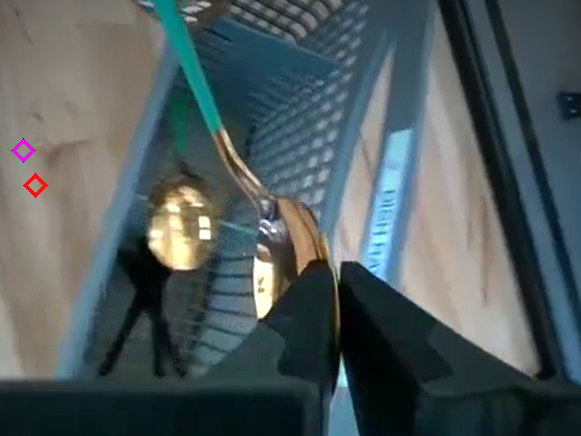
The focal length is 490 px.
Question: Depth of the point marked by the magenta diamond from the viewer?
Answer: around 31.1 centimeters

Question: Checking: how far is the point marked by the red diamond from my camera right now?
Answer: around 31.2 centimeters

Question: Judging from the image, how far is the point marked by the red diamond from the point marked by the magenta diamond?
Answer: around 2.4 centimeters

